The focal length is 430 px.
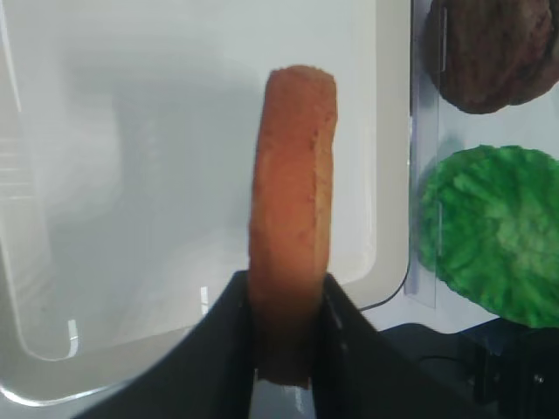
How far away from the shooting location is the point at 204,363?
7.3 centimetres

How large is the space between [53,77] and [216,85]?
82mm

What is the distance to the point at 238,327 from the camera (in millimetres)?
86

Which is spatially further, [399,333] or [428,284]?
[399,333]

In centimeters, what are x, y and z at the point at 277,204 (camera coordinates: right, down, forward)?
(-0.1, 0.3, 8.8)

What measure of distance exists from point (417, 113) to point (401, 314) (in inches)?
6.26

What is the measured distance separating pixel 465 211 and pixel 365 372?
0.27m

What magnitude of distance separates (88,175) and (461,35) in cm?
23.8

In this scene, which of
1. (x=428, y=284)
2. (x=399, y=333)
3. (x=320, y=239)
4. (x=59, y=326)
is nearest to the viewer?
(x=320, y=239)

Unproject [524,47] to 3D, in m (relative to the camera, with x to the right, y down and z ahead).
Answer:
(0.138, -0.081, 0.244)

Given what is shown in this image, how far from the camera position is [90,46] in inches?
8.59

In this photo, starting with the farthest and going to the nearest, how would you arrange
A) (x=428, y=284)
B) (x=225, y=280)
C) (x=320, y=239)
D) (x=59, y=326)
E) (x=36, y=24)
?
(x=428, y=284) > (x=225, y=280) > (x=59, y=326) > (x=36, y=24) > (x=320, y=239)

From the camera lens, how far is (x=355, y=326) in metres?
0.09

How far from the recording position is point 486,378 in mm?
427

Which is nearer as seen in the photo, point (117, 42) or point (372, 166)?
point (117, 42)

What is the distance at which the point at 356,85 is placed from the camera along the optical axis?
0.29 meters

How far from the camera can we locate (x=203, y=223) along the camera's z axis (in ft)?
0.84

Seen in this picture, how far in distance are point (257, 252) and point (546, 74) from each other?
0.24 m

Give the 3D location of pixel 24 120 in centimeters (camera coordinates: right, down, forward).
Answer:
(-12.5, -3.4, 21.0)

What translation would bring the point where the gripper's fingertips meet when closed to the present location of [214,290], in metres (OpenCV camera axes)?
(-0.042, 0.034, 0.144)

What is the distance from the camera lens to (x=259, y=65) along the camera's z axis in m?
0.26

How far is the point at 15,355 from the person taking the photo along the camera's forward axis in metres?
0.22

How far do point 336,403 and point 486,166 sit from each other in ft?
0.86

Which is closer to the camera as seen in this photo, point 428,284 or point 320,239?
point 320,239

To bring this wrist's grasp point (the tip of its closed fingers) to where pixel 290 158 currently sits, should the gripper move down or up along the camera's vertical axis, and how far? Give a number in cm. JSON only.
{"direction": "up", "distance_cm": 3.5}

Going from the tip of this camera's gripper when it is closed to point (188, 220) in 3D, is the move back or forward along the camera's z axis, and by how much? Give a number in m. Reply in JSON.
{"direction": "forward", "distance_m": 0.131}

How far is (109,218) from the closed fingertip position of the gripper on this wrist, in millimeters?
147
